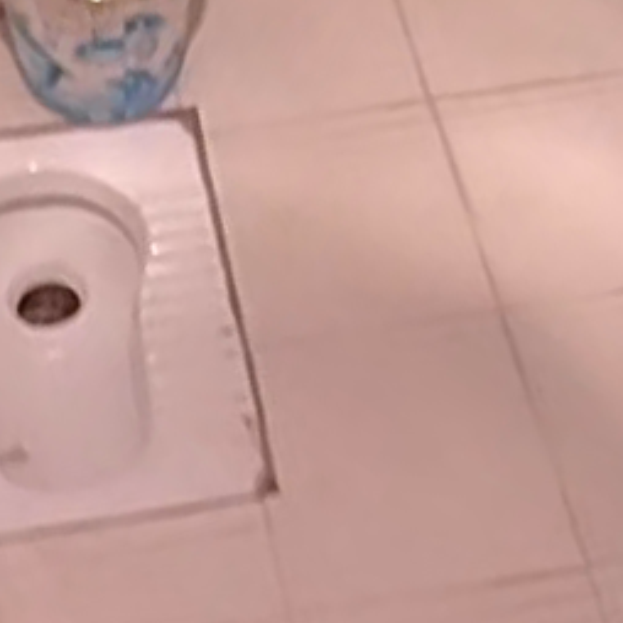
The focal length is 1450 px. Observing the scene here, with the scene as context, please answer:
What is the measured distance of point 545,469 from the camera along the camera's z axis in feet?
5.468

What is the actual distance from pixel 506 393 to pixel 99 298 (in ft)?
1.938

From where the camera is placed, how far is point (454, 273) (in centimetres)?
181.1

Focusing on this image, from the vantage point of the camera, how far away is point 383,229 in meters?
1.830

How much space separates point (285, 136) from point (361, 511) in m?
0.533

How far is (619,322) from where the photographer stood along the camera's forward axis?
1.804 m

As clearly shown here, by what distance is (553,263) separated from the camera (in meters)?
1.832

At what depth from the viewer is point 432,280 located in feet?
5.899

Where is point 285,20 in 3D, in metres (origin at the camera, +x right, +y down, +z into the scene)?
(-0.035, -0.400, 1.981)

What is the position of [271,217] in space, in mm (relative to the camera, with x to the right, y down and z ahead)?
(-51, -118, 1810)

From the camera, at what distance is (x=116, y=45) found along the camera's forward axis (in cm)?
170.3

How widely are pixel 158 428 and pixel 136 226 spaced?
1.040ft

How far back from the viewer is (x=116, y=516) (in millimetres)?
1581

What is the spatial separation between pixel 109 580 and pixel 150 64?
66.6 centimetres

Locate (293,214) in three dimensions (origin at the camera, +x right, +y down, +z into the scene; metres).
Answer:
(-0.023, -0.122, 1.817)

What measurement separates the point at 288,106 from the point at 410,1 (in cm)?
26.7

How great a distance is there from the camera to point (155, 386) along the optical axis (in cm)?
173.1
